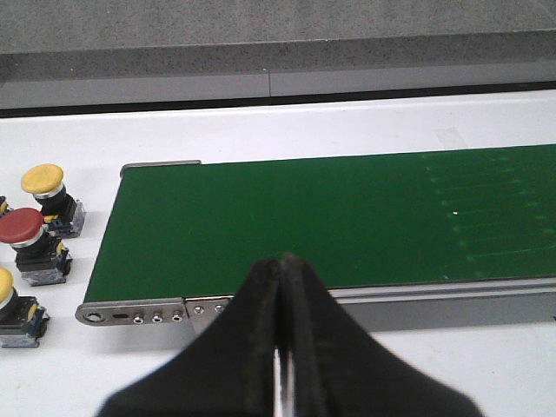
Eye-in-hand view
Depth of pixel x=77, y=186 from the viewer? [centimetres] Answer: Approximately 50.5 cm.
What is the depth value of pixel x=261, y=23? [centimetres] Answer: Approximately 58.0 cm.
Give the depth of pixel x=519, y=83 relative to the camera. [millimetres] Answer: Approximately 608 mm.
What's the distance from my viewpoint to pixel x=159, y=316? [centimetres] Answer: Approximately 32.3 cm.
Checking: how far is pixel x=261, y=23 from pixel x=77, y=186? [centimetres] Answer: Approximately 31.7 cm.
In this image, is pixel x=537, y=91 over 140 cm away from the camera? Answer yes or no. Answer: No.
